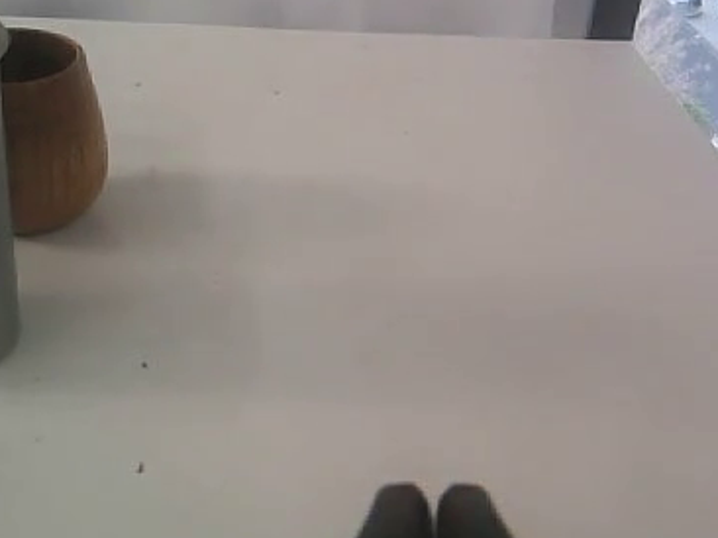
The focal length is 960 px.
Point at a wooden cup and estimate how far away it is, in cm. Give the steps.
Position in the image: (53, 128)
Edge pixels: (47, 33), (63, 227)
Size in the image = √((63 − 47)² + (227 − 33)²) = 195 px
Actual size ≈ 9.4 cm
Depth = focal length × actual size ÷ size in the image = 960 × 9.4 ÷ 195 = 46.3 cm
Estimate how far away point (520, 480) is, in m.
0.38
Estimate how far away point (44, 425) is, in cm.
37.9
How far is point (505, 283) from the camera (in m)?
0.50
